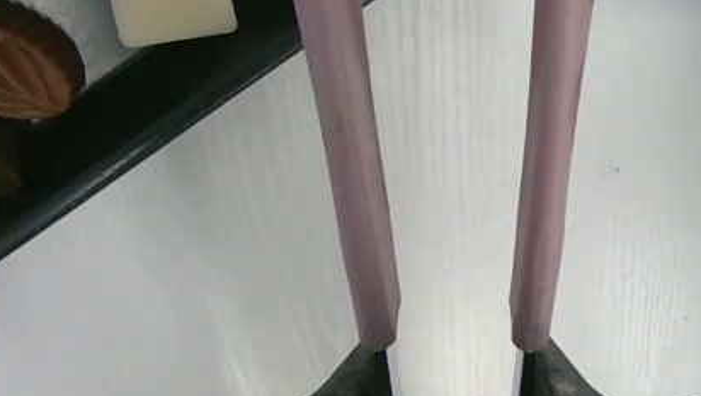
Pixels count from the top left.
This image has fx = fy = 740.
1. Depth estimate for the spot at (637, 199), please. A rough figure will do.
271 mm
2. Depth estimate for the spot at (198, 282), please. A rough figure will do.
245 mm
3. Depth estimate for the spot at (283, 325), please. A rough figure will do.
261 mm
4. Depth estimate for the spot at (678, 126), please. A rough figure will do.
258 mm
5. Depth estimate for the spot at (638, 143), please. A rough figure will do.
257 mm
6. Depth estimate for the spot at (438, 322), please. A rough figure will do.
276 mm
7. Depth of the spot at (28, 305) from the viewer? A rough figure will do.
237 mm
